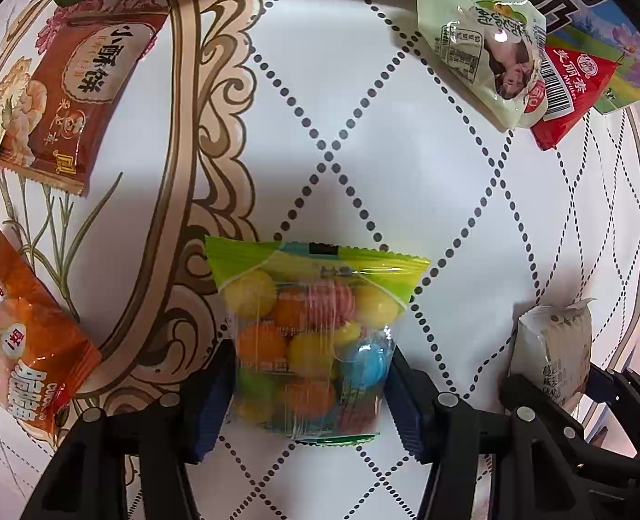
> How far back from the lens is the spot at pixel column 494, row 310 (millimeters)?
Somewhere near 127 mm.
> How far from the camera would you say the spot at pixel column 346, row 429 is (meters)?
0.101 m or so.
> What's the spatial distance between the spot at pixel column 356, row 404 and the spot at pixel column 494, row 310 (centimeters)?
Around 8.6 cm, point to point.
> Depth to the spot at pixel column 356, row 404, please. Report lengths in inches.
Its depth is about 4.0 in.
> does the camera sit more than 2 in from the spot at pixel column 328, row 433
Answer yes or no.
yes
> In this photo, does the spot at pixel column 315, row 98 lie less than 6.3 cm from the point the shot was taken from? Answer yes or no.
no
